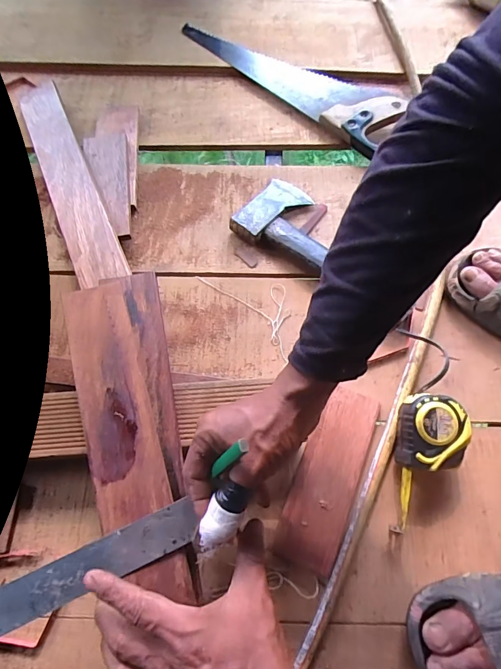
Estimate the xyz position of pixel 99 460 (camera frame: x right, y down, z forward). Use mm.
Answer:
(-141, 117, 372)

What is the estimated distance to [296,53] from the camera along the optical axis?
0.697 meters

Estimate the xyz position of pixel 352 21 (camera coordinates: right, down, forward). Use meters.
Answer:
(0.185, -0.568, 0.723)

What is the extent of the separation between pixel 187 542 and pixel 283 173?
1.670ft

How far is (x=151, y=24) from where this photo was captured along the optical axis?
2.427 feet

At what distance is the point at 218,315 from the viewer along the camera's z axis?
0.515 metres

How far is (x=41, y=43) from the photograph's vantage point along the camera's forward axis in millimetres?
713

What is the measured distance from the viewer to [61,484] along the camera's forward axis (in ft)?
1.439

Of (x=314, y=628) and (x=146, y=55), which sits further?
(x=146, y=55)

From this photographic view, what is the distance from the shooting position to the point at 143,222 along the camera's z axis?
1.886 ft

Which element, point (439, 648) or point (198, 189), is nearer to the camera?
point (439, 648)

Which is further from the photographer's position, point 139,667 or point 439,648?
point 439,648

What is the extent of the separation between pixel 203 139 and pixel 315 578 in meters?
0.622

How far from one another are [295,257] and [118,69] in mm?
489

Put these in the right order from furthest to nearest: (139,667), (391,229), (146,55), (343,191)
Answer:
(146,55), (343,191), (139,667), (391,229)

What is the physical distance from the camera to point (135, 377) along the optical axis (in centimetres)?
40.5

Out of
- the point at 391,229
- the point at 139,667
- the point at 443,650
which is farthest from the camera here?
the point at 443,650

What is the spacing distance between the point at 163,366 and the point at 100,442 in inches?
3.80

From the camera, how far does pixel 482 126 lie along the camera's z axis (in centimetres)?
21.4

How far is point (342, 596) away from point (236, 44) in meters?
0.830

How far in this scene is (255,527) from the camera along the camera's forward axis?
349mm

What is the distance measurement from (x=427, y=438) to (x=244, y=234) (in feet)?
1.123

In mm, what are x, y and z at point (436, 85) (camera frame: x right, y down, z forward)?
(108, -144, 230)
